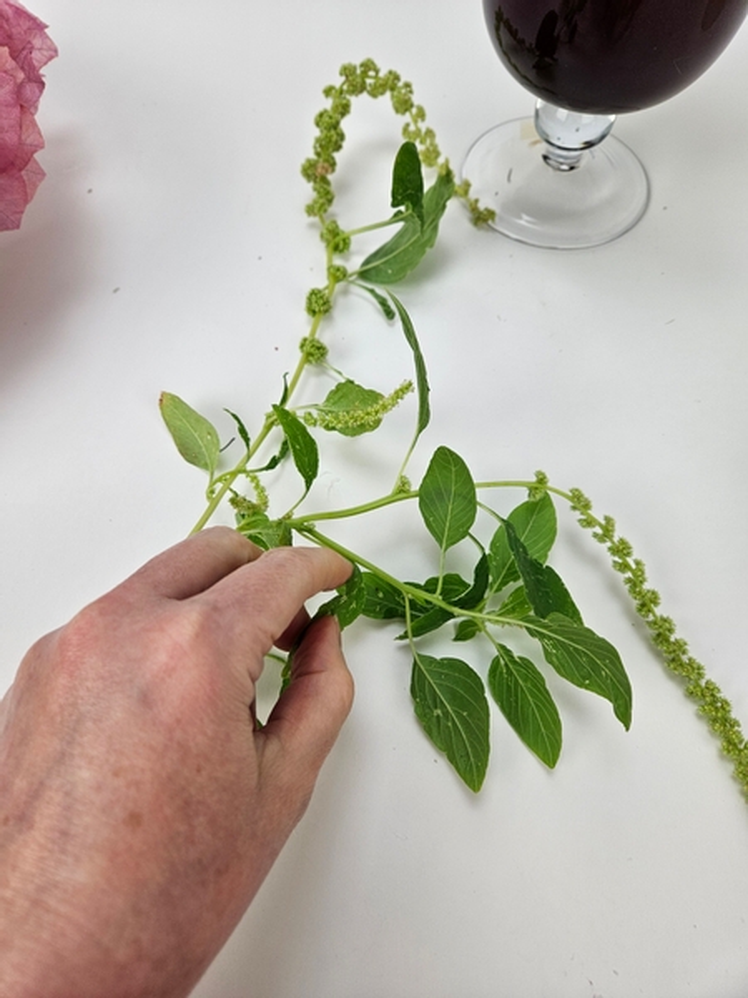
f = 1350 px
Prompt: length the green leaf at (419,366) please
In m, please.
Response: 0.043m.

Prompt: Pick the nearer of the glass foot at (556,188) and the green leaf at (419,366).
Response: The green leaf.

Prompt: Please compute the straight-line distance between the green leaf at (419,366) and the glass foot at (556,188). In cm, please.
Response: 19.0cm.

